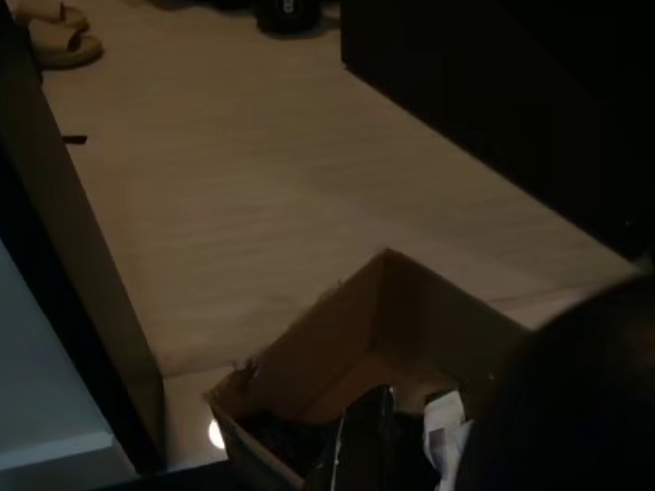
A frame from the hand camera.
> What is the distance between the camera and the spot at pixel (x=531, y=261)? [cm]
It's roughly 94.3 cm from the lens.
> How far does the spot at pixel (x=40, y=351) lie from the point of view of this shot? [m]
Roughly 0.570 m from the viewpoint.
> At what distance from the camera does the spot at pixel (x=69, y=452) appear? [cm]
Roughly 65.5 cm from the viewpoint.
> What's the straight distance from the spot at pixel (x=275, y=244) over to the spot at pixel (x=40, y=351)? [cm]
Somewhere around 44.6 cm.
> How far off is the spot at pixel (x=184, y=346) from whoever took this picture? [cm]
85.1 cm from the camera.
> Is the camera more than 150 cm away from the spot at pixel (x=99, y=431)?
no
